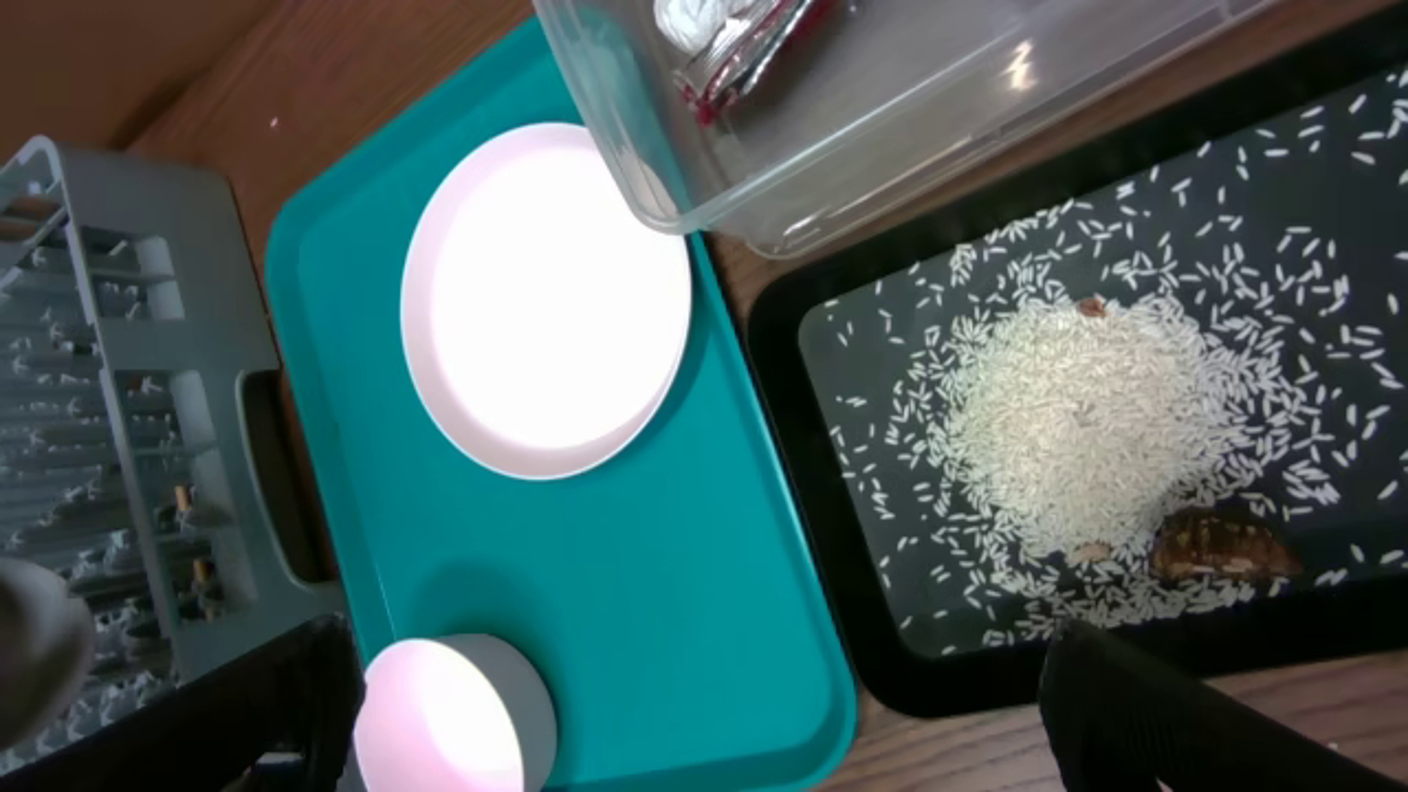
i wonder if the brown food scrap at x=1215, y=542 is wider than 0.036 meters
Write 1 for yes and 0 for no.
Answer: 0
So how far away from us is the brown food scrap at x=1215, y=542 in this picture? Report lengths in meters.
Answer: 0.253
